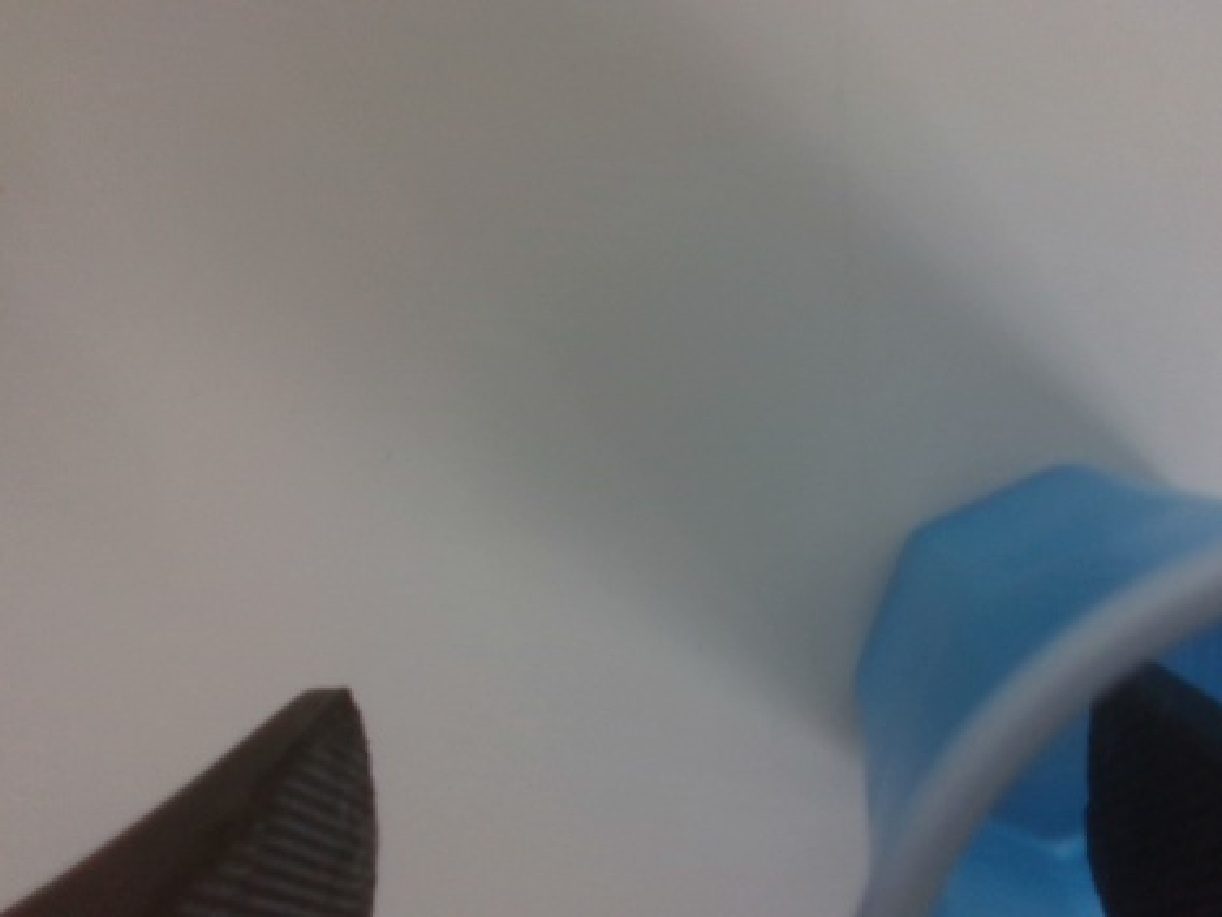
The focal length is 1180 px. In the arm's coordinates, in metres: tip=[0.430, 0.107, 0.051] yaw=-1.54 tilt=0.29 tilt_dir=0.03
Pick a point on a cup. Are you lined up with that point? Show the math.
Cup: at (1012, 600)
Where the gripper would land: (741, 690)
Gap right in the image: about 0.033 m
Gap up in the image: about 0.010 m
Image right, in the arm's axes = (cos(yaw), sin(yaw)) = (cos(-1.54), sin(-1.54)) = (0.031, -1.000)
Image up, in the arm's axes = (-sin(yaw), cos(yaw)) = (1.000, 0.031)
Move = gap right * image right + gap up * image up = 0.033 * (0.031, -1.000) + 0.010 * (1.000, 0.031) = (0.011, -0.033) m
Goal = tip + move = (0.430, 0.107) + (0.011, -0.033) = (0.441, 0.074) m
Length of the move = sqrt(0.011^2 + (-0.033)^2) = 0.035 m
Lined up (within 0.02 m)? 0.035 >= 0.02, so no
